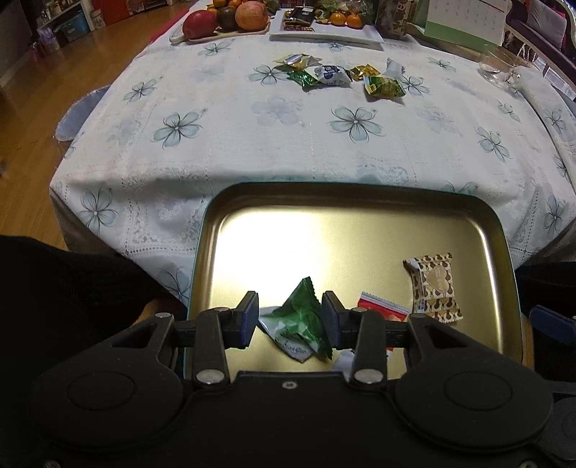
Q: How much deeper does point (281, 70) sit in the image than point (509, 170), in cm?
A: 9.2
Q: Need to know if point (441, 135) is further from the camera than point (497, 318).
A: yes
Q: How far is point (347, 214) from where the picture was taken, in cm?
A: 27.3
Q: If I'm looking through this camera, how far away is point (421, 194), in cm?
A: 25.7
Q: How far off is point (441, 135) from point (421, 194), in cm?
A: 16.7
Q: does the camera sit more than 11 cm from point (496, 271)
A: yes
